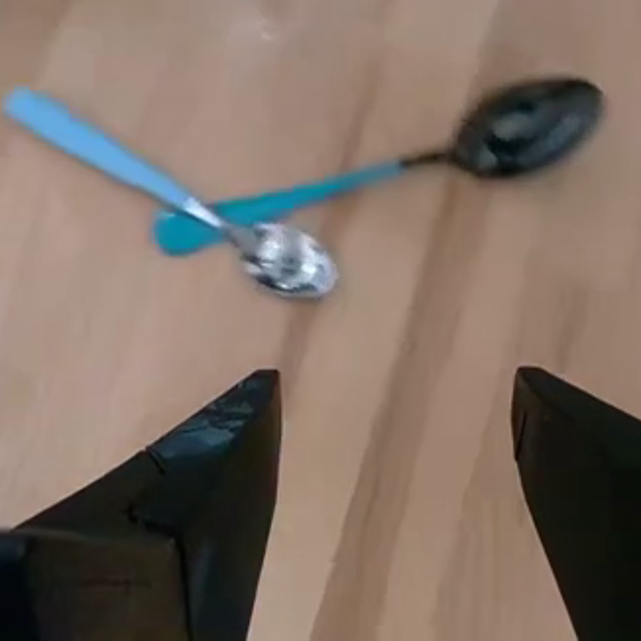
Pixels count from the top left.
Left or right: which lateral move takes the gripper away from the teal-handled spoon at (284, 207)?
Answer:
right
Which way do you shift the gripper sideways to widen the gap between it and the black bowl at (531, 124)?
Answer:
left
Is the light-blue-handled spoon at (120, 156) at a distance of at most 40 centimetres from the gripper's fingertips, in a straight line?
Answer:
yep
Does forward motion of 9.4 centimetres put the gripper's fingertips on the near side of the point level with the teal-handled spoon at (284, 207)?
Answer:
yep
